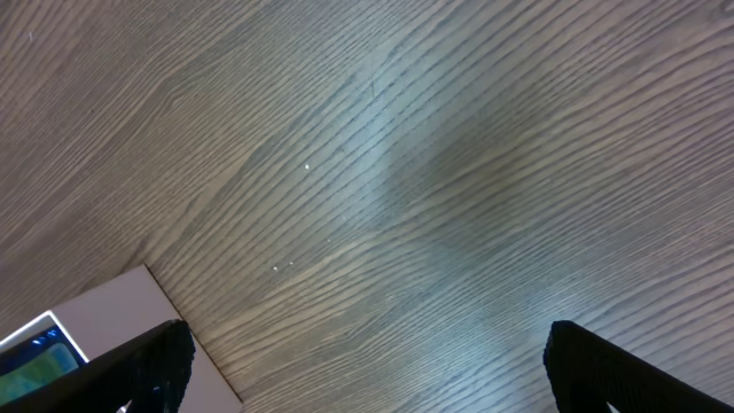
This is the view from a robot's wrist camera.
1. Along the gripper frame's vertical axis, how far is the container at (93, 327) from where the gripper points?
The gripper should go 15.1 centimeters down.
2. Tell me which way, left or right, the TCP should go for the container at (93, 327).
Left, no doubt.
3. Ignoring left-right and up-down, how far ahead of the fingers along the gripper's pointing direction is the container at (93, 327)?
About 16.5 centimeters along the axis.
